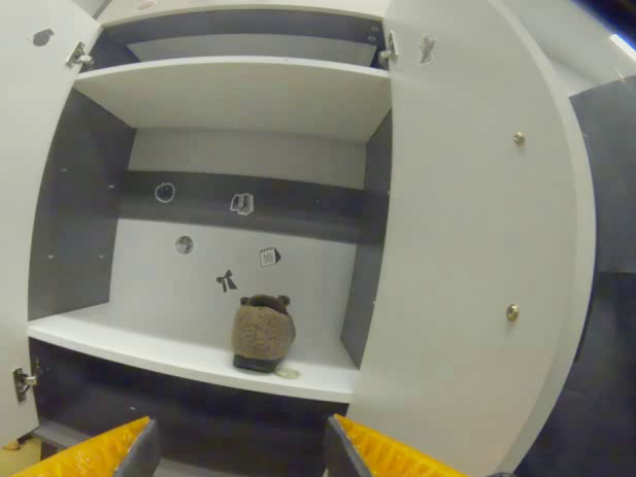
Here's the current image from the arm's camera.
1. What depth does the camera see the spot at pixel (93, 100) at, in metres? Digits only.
0.449
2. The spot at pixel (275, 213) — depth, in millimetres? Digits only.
634
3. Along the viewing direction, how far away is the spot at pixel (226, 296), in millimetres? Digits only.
609
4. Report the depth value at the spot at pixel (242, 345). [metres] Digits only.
0.366
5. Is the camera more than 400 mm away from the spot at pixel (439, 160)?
No
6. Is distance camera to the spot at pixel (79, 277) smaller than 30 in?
Yes
